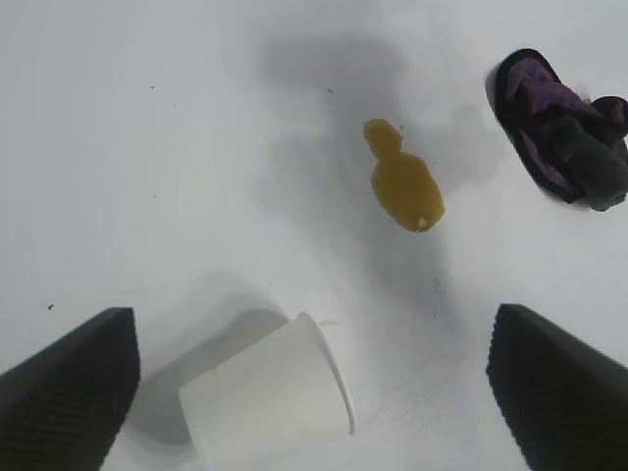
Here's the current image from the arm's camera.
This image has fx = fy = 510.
Query: Which of these two is further from the camera: the cup at column 266, row 397, point column 242, row 200? Reply in plain English.
Result: My answer is point column 242, row 200.
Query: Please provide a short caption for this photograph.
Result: A white container, a brownish-yellow item and dark fabric on a white surface.
Query: What's the range from the camera to the point at column 402, row 186? Reply in plain English.
Result: The point at column 402, row 186 sits about 36.3 centimeters away.
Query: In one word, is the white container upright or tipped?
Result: Tipped
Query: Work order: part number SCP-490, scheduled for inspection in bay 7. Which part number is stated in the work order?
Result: SCP-490
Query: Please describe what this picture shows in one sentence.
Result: A white surface is seen from above, with a white cup-like container near the bottom, a flat brownish-yellow item near the middle, a bunched dark purple and black fabric item at the upper right, and dark gripper fingers at the lower corners.
Query: Find the depth of point column 410, row 326. Reply in plain English.
Result: Maybe 36.2 centimeters.
